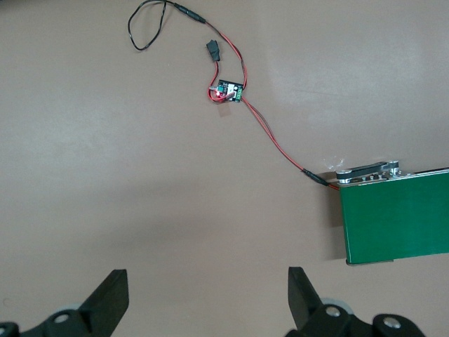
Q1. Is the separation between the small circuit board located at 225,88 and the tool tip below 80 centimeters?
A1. yes

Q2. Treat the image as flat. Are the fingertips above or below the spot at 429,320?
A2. above

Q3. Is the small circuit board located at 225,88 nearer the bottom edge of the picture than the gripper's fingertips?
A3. no

